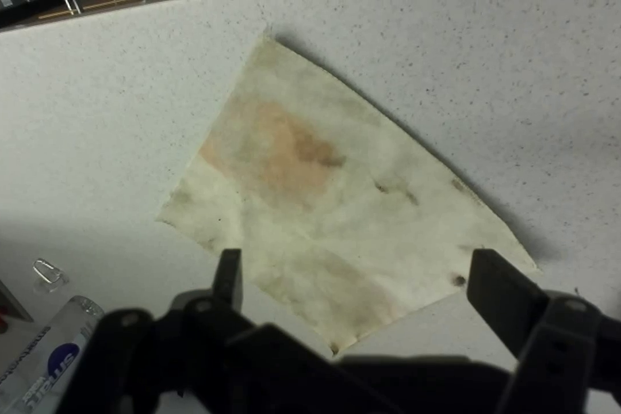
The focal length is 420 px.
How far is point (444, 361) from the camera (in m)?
0.098
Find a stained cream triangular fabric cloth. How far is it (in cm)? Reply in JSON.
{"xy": [312, 188], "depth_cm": 40.6}
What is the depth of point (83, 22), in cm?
38.6
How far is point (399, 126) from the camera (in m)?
0.335
